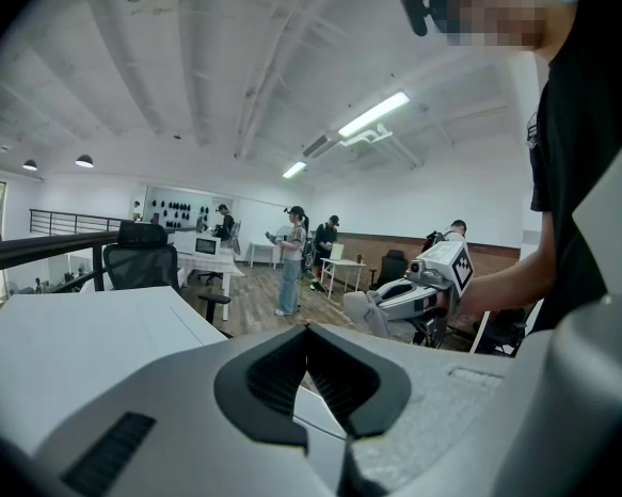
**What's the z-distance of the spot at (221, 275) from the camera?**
10.3 feet

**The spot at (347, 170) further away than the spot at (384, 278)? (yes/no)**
Yes

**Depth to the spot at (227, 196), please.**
14.5 feet

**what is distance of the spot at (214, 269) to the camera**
5.3 feet

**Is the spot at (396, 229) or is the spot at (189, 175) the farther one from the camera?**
The spot at (189, 175)

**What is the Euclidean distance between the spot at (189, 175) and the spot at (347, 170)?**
15.3 feet

